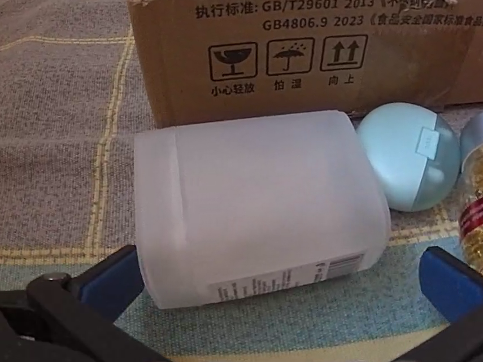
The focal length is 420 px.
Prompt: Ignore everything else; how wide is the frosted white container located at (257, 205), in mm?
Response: 80 millimetres

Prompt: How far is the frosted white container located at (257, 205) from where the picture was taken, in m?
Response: 0.13 metres

